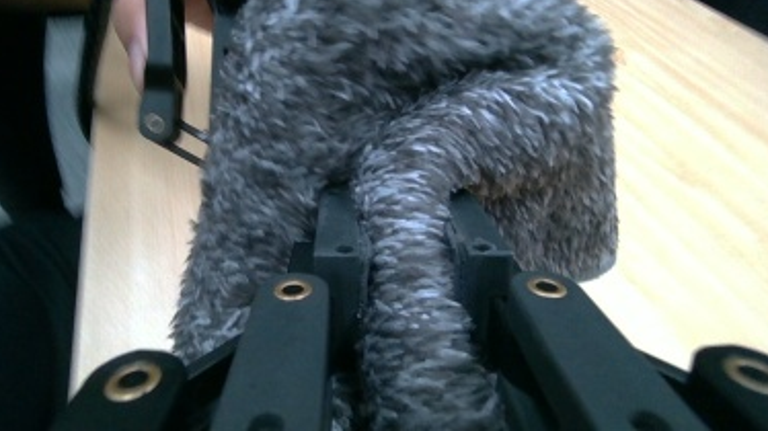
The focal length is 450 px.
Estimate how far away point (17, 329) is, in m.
0.223
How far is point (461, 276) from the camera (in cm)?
7.7
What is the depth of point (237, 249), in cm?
9.2
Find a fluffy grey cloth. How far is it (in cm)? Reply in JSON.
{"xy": [417, 81], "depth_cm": 9.0}
